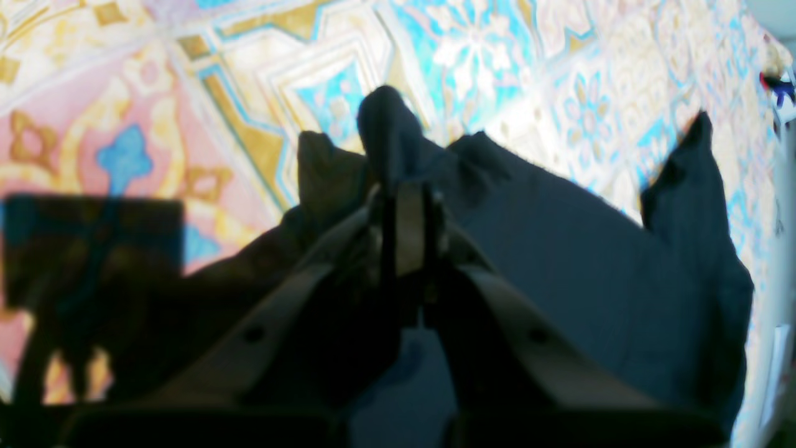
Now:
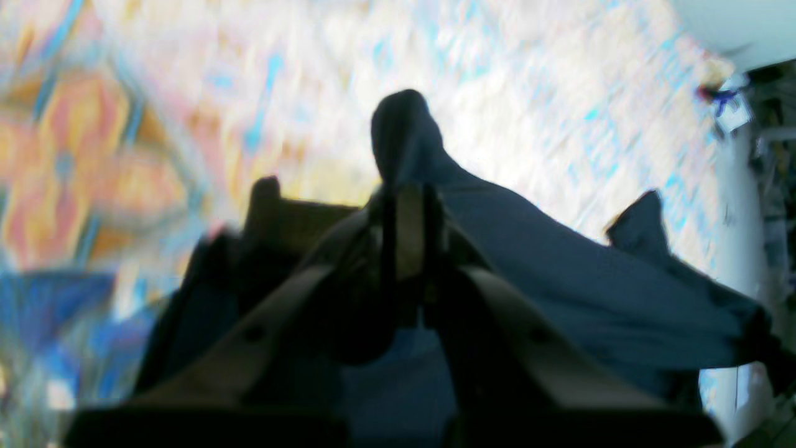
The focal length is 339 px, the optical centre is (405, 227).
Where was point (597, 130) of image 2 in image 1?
[650, 157]
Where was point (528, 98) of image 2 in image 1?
[563, 134]
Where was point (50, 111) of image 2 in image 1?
out of view
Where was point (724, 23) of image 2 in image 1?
out of view
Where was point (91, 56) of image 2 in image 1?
out of view
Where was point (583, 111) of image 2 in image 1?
[633, 135]
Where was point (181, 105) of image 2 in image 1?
out of view
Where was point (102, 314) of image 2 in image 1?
out of view
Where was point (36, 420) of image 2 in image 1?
out of view
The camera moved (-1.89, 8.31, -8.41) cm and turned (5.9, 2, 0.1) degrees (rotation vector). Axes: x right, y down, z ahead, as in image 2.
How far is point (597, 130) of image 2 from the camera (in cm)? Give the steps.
Same point in image 1: (650, 157)
Lens distortion: small
Corrected for the turn = (650, 157) rotated by (-5.9, -2, -0.1) degrees = (629, 194)
Disparity in y = 194 − 130 = 64 px
Pixels from centre = 194 − 227 = -33 px
Depth = (focal length × move down − pixels from centre × move ahead) / disparity = (339 × 8.31 − (-33) × (-8.41)) / 64 = (2817.09 − 277.53) / 64 = 2539.56 / 64 = 39.7 cm
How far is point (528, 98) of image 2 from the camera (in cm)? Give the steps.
Same point in image 1: (563, 134)
Lens distortion: small
Corrected for the turn = (563, 134) rotated by (-5.9, -2, -0.1) degrees = (545, 171)
Disparity in y = 171 − 98 = 73 px
Pixels from centre = 171 − 227 = -56 px
Depth = (focal length × move down − pixels from centre × move ahead) / disparity = (339 × 8.31 − (-56) × (-8.41)) / 73 = (2817.09 − 470.96) / 73 = 2346.13 / 73 = 32.1 cm
